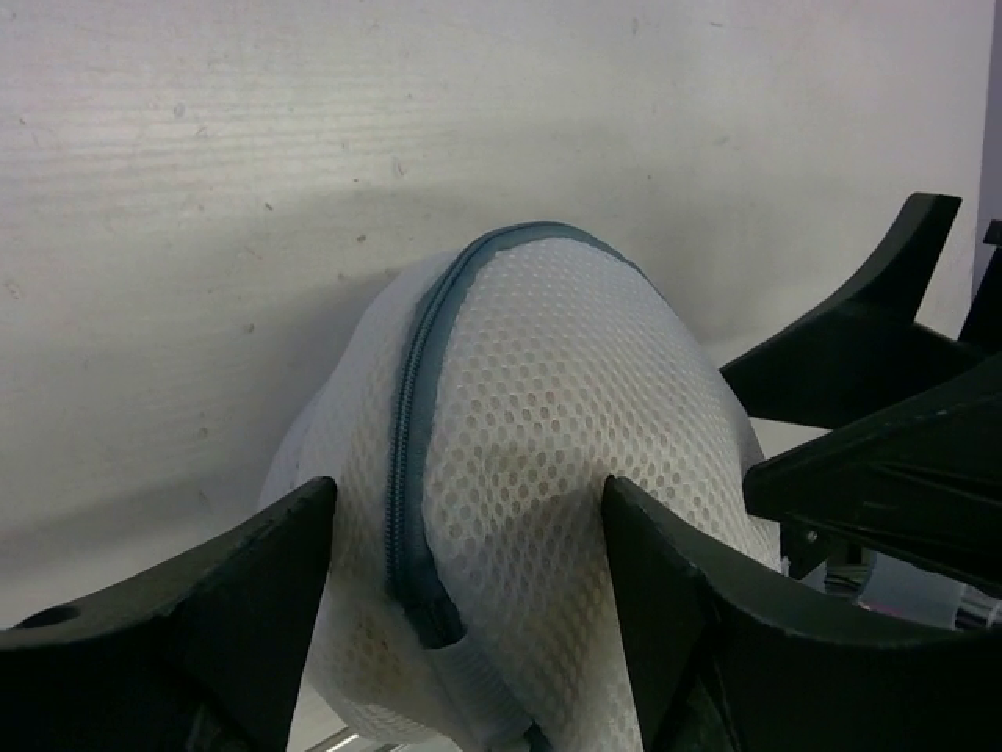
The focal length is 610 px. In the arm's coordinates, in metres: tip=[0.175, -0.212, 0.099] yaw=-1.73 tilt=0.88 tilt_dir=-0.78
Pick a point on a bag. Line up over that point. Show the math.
Bag: at (540, 423)
Where the gripper would land: (477, 481)
Offset right in the image ≈ 0.010 m
Offset up in the image ≈ 0.016 m
Image right, in the arm's axes = (cos(yaw), sin(yaw)) = (cos(-1.73), sin(-1.73)) = (-0.159, -0.987)
Image up, in the arm's axes = (-sin(yaw), cos(yaw)) = (0.987, -0.159)
Move = offset right × image right + offset up × image up = 0.010 × (-0.159, -0.987) + 0.016 × (0.987, -0.159) = (0.014, -0.012) m
New position = tip + move = (0.175, -0.212) + (0.014, -0.012) = (0.189, -0.224) m
Distance to move = √(0.014² + (-0.012)²) = 0.018 m
Lined up already (within 0.02 m)? 0.018 < 0.02, so yes
